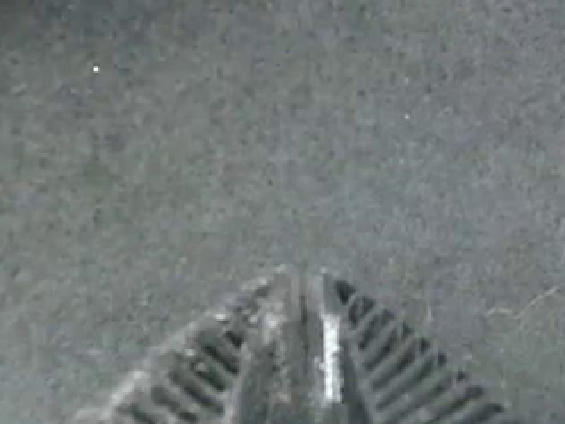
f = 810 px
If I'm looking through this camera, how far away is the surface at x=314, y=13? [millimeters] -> Approximately 161 mm.
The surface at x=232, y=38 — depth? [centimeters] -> 15.7 cm from the camera.
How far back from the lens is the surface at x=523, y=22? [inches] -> Estimated at 6.8 in.
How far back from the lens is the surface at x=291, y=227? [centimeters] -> That's 15.7 cm.
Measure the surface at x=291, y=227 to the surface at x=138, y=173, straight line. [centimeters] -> They're about 3.0 cm apart.
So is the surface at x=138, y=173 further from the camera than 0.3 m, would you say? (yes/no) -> No
